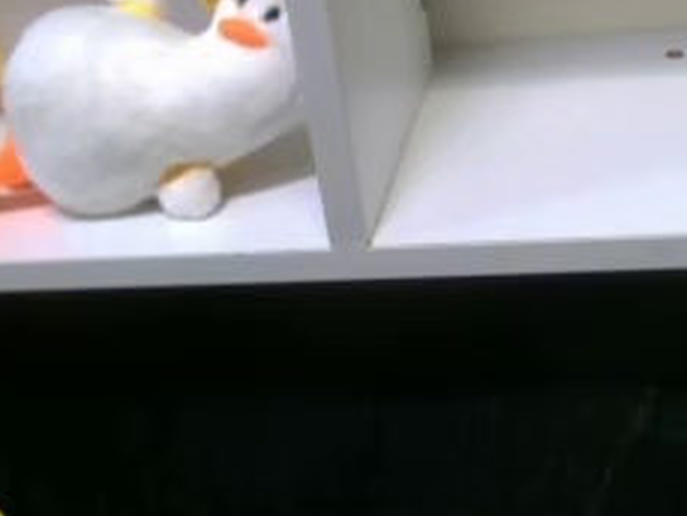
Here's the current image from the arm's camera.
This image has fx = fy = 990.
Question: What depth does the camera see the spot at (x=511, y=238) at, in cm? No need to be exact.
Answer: Approx. 31 cm

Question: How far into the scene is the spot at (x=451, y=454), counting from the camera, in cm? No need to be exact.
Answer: Approx. 36 cm

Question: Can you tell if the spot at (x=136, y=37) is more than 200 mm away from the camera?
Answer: Yes

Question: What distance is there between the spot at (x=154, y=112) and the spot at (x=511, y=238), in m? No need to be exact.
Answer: Approx. 0.13 m

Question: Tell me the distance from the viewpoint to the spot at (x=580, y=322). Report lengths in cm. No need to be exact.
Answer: Approx. 41 cm

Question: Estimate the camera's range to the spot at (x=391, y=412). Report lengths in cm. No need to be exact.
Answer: Approx. 38 cm

